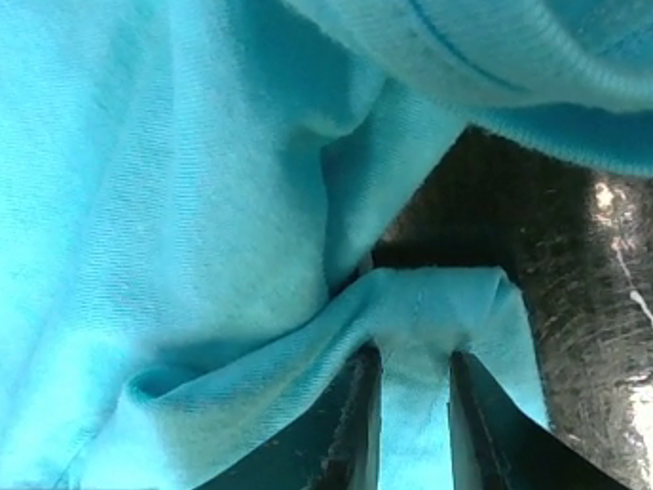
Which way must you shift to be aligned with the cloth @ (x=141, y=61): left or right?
left

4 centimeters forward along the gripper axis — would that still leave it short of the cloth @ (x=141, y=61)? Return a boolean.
false

